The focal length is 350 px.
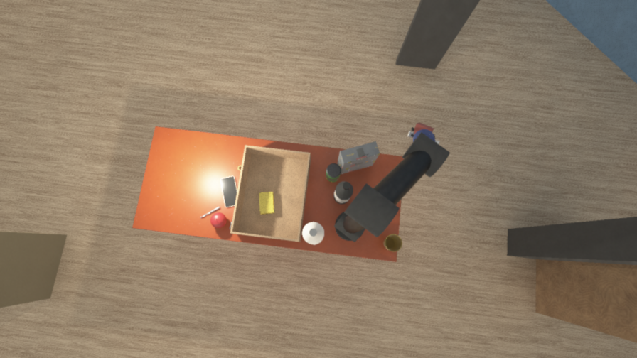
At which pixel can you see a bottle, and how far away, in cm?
[313,233], 131.0 cm

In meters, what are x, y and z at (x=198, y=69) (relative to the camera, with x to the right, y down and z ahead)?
(-0.851, -0.775, 2.454)

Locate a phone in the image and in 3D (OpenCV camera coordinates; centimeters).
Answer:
(229, 190), at (-42.6, 5.6, 164.9)

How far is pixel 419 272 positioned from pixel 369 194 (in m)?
1.451

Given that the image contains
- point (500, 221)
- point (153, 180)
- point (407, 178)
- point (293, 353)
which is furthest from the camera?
point (500, 221)

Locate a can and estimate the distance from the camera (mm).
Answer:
(333,172), 1549 mm

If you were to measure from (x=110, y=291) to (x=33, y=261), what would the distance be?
445 mm

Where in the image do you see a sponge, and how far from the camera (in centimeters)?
[266, 202], 161.5 centimeters

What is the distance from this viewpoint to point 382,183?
1.007 m

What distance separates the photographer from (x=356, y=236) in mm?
1478

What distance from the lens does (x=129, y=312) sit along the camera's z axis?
7.016ft

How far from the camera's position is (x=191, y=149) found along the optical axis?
5.568 ft

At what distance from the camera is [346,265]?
7.193 feet

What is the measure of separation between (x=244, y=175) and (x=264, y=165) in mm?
116

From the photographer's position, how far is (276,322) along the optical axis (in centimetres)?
212.6

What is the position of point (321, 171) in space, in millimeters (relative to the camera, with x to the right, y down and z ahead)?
(16, -36, 1675)

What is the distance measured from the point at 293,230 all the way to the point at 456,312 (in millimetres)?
1247

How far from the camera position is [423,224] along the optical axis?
2.242 metres

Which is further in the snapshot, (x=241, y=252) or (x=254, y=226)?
(x=241, y=252)

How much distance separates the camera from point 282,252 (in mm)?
2208

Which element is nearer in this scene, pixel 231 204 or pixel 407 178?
pixel 407 178
